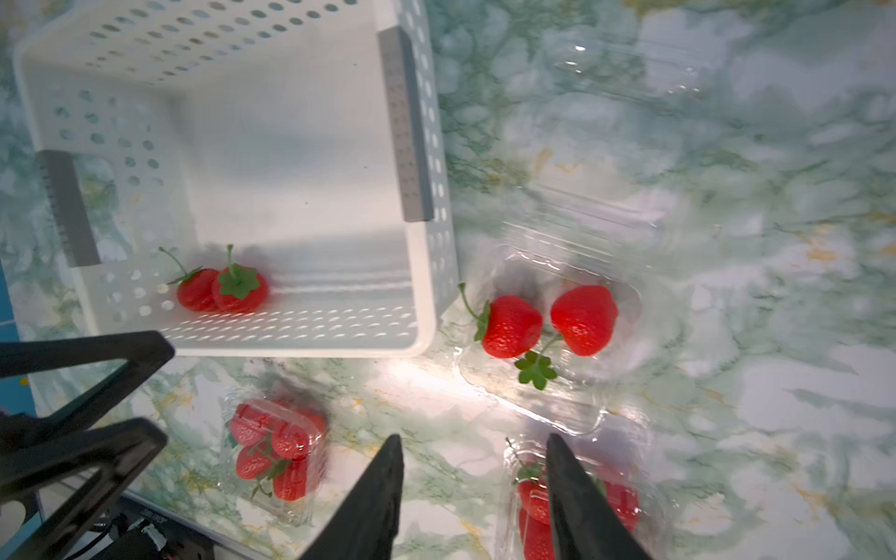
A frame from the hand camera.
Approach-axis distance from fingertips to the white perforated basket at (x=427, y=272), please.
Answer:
About 8 cm along the axis.
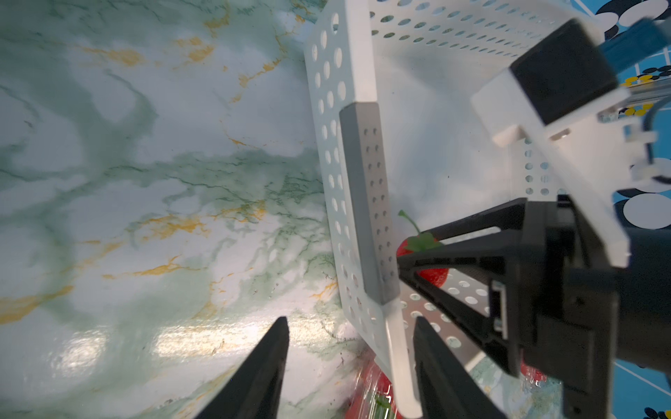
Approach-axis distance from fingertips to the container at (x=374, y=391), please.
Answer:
About 4 cm along the axis.
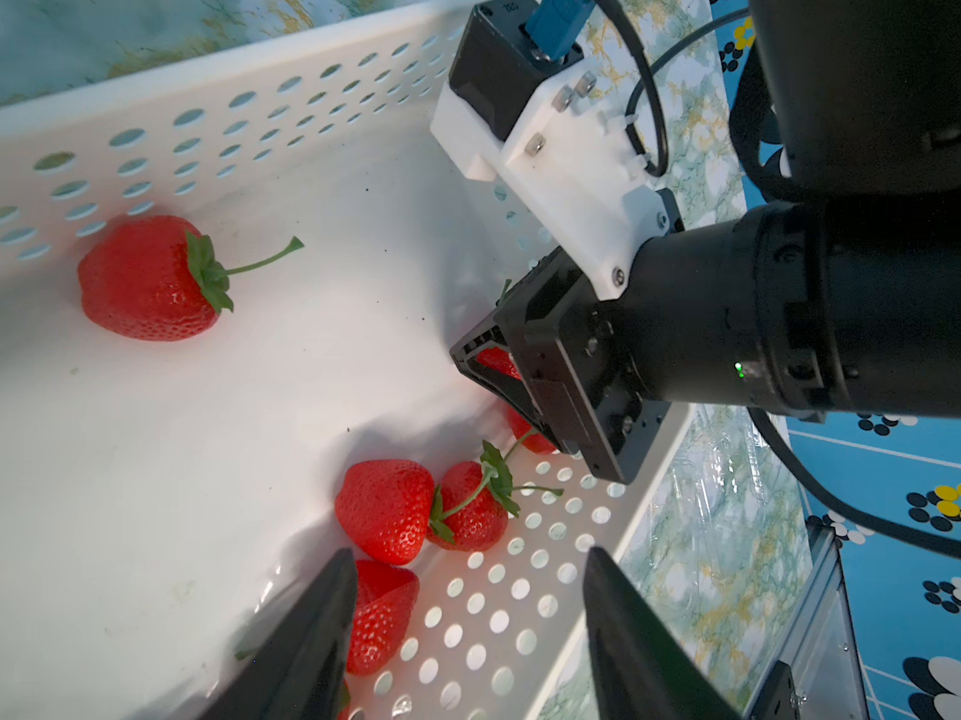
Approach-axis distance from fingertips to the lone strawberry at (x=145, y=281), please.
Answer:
About 7 cm along the axis.
